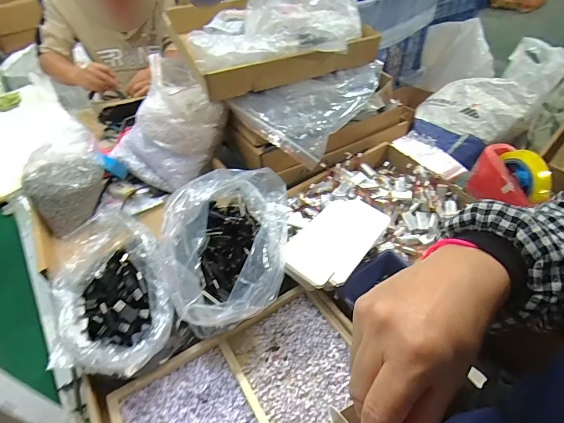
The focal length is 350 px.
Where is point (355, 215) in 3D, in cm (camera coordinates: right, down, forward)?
(12.3, 0.6, 58.2)

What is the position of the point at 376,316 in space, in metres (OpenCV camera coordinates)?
(0.053, 0.059, 0.194)

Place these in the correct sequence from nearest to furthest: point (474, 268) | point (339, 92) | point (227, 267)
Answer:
point (474, 268) → point (227, 267) → point (339, 92)

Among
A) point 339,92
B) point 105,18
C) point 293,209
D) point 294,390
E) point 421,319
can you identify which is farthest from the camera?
point 105,18

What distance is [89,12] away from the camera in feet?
4.007

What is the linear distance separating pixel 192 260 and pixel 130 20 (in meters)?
1.192

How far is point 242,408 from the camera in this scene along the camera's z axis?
0.452 m

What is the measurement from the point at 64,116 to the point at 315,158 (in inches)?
34.99

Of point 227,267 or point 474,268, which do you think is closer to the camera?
point 474,268

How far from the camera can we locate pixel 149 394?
18.63 inches

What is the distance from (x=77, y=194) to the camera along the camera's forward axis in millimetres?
685

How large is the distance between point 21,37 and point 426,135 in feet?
7.406

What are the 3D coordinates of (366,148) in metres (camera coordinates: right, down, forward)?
(0.201, -0.148, 0.820)

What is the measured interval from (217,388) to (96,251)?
0.844 feet

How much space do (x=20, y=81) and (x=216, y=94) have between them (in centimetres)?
133.6

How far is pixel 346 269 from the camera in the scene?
0.504 m

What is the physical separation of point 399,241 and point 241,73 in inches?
16.84

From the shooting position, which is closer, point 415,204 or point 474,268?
point 474,268

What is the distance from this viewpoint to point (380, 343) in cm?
18.7

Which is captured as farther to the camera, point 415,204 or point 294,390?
point 415,204

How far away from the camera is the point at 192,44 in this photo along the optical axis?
0.676 meters

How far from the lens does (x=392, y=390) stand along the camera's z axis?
175 mm

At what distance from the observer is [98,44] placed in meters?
1.260
